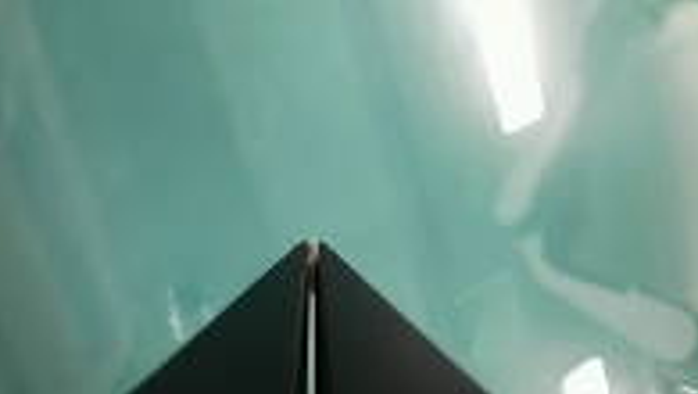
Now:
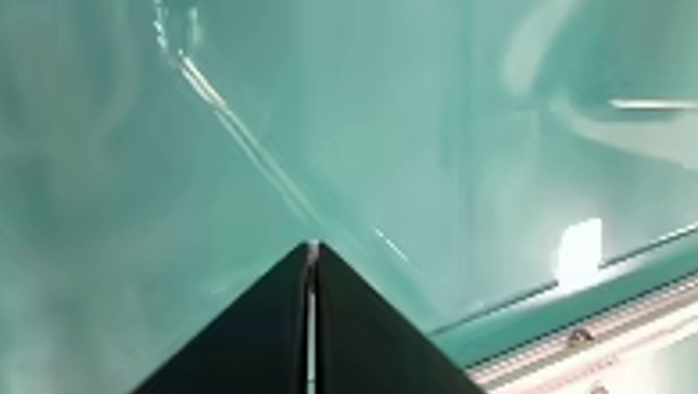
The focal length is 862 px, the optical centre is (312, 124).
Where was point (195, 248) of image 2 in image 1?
out of view
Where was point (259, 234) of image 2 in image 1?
out of view
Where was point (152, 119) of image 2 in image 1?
out of view
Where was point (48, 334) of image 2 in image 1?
out of view
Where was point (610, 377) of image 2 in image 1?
out of view
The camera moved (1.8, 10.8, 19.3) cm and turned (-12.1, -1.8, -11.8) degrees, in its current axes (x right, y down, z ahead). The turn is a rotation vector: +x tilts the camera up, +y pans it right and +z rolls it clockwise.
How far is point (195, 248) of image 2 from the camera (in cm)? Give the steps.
Match in image 1: out of view, so can't triangulate
Estimated depth: about 33.6 cm
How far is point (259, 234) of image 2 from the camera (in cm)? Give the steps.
Match in image 1: out of view, so can't triangulate
Estimated depth: about 34.4 cm
